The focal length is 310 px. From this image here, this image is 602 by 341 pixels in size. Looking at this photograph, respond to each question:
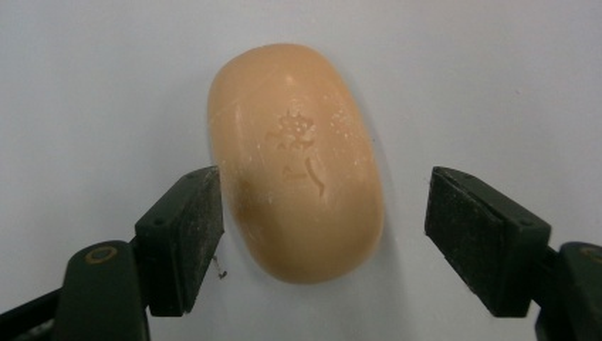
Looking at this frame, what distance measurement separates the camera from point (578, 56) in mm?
139

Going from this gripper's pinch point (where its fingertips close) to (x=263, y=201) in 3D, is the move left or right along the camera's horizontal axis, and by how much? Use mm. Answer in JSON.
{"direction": "left", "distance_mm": 21}

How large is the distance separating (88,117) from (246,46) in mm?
73

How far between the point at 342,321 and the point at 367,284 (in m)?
0.018

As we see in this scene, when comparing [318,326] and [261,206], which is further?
[318,326]

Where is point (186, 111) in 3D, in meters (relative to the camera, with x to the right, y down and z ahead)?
(-0.048, -0.025, 0.130)

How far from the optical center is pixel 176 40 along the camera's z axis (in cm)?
13.3

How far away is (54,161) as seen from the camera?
0.414 feet

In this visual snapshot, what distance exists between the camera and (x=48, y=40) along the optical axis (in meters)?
0.131

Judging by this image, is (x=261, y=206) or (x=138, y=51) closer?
(x=261, y=206)

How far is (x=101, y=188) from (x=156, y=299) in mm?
80

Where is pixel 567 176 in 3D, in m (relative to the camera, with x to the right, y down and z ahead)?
(0.117, 0.003, 0.134)

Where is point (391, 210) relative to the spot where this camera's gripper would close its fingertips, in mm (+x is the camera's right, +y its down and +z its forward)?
(29, 11, 17)

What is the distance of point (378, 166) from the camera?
13.1cm

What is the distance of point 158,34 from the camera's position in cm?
13.3

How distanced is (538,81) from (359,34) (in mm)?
83

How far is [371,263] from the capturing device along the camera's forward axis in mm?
127

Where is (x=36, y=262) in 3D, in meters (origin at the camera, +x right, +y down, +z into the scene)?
(-0.106, 0.037, 0.122)

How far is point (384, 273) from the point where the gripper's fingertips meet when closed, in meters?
0.047

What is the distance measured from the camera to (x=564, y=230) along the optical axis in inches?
5.18

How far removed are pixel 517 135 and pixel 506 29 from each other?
49mm

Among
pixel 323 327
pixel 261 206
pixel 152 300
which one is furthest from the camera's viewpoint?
pixel 323 327

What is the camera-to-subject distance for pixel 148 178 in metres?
0.127

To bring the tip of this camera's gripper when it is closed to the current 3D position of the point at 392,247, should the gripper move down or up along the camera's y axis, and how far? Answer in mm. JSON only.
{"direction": "down", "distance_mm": 26}

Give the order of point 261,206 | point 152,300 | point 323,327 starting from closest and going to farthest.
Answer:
point 152,300, point 261,206, point 323,327

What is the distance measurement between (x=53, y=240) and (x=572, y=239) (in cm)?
21.7
